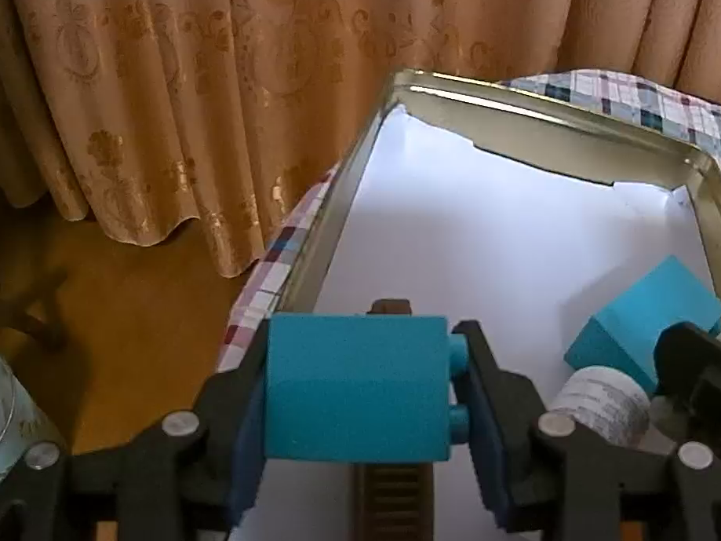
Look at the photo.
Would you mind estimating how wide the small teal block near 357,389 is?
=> 3.6 cm.
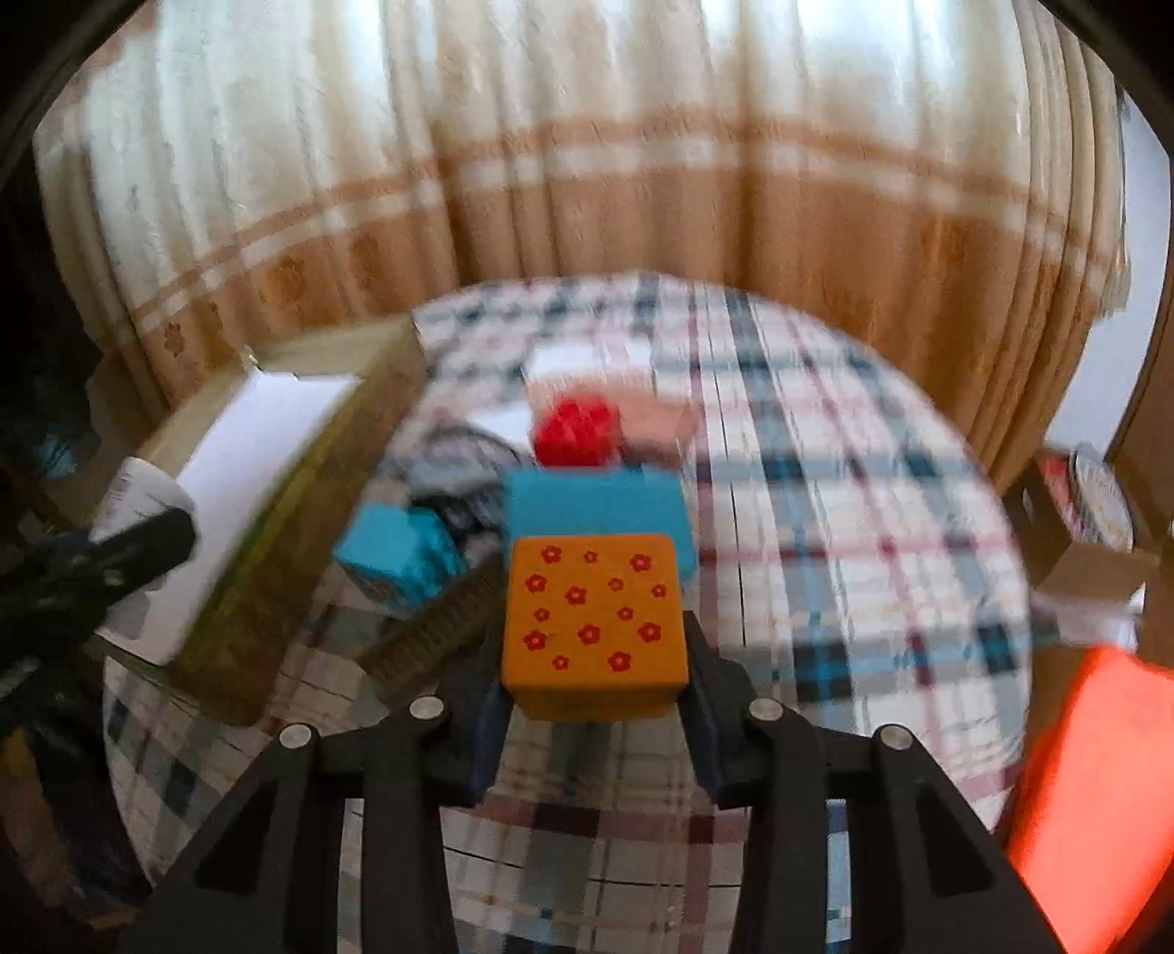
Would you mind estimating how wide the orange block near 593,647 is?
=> 3.8 cm.
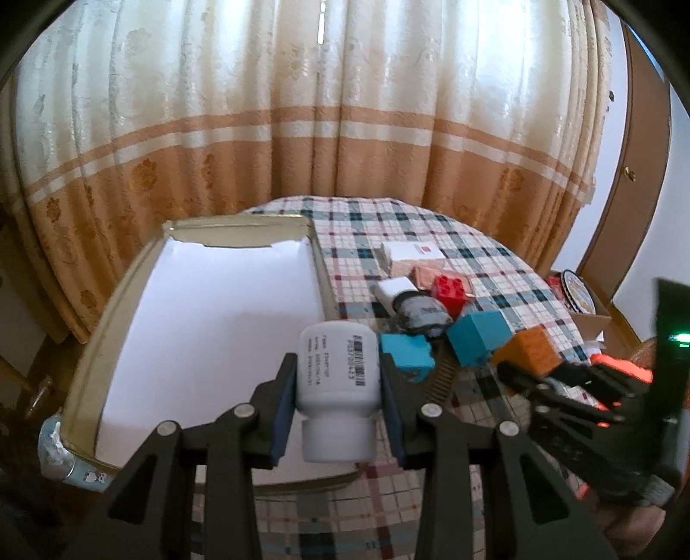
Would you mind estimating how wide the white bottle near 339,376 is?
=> 3.2 cm.
